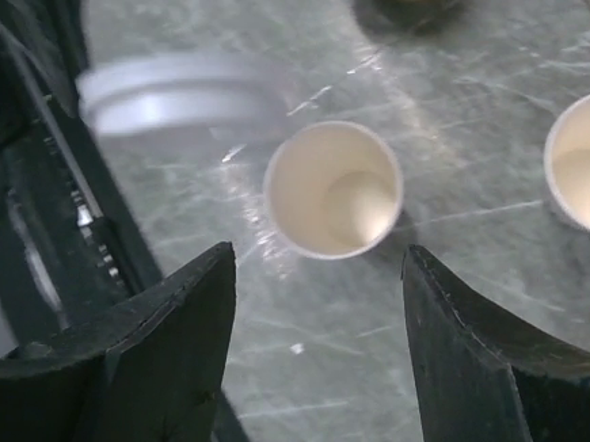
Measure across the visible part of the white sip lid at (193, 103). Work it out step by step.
Physical size ~ 7.7 cm
Endpoints: (80, 103), (288, 103)
Size in the image = 288 - 80 = 208 px
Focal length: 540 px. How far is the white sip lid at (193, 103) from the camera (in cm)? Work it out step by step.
Depth = focal length * physical size / size in the image = 540 * 7.7 / 208 = 20.0 cm
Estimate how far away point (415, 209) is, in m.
0.432
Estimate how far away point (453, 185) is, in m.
0.428
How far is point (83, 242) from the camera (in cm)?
49.1
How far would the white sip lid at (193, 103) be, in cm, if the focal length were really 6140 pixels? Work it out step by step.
Depth = focal length * physical size / size in the image = 6140 * 7.7 / 208 = 227.3 cm
